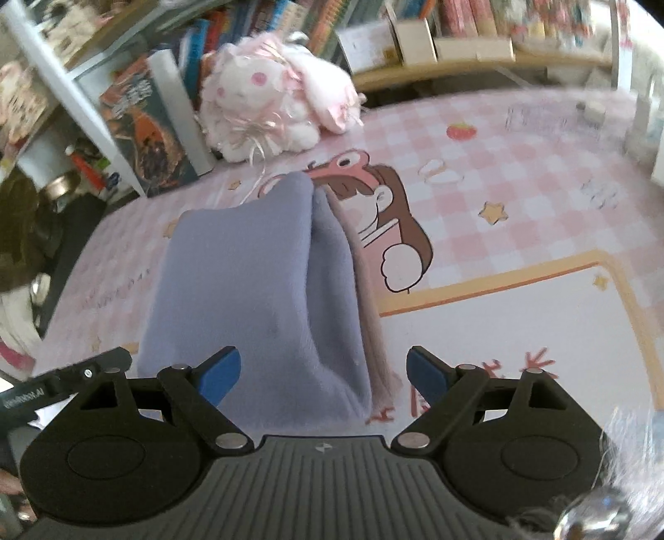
| distance from the point at (84, 368) to the point at (574, 177) (cm) | 44 |
| distance from the point at (353, 303) to the point at (382, 420) (cm) | 8 |
| distance from the point at (328, 52) to the point at (551, 319) (cm) | 47 |
| the point at (574, 177) distance from viewpoint (cm) | 22 |
| viewer distance to the point at (328, 52) (cm) | 39 |
| camera range to the point at (275, 397) (cm) | 16 |
